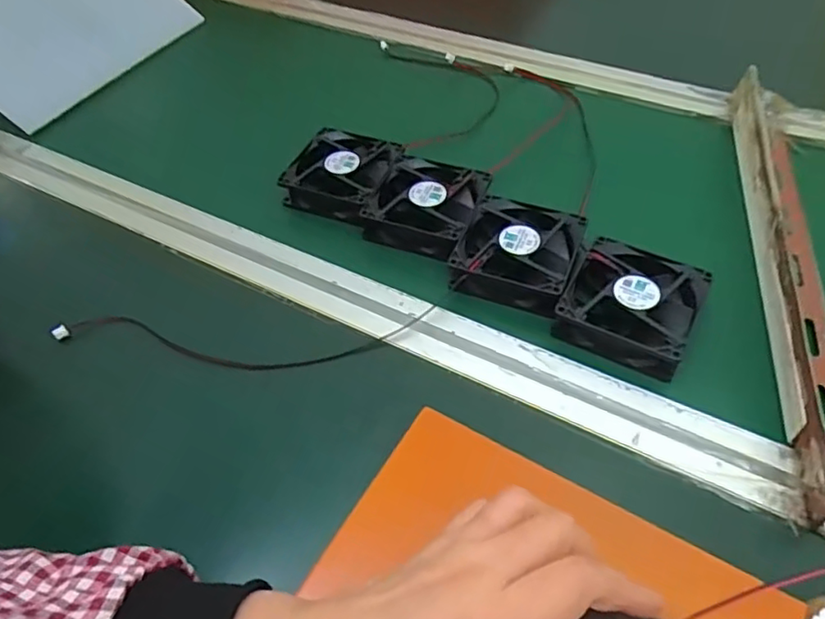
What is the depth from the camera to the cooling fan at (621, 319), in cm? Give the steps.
Edge pixels: (568, 282), (690, 332)
Physical size across the line of sight ≈ 8.6 cm
Size in the image = √((690 - 568)² + (332 - 282)²) = 132 px
Focal length ≈ 610 px
Depth = focal length × physical size / size in the image = 610 × 8.6 / 132 = 39.7 cm
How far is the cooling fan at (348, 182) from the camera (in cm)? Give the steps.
Edge pixels: (284, 204), (403, 148)
Physical size across the line of sight ≈ 10.7 cm
Size in the image = √((403 - 284)² + (204 - 148)²) = 132 px
Depth = focal length × physical size / size in the image = 610 × 10.7 / 132 = 49.4 cm
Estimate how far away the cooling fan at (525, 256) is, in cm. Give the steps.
Edge pixels: (459, 239), (571, 272)
Physical size across the line of sight ≈ 8.3 cm
Size in the image = √((571 - 459)² + (272 - 239)²) = 117 px
Depth = focal length × physical size / size in the image = 610 × 8.3 / 117 = 43.3 cm
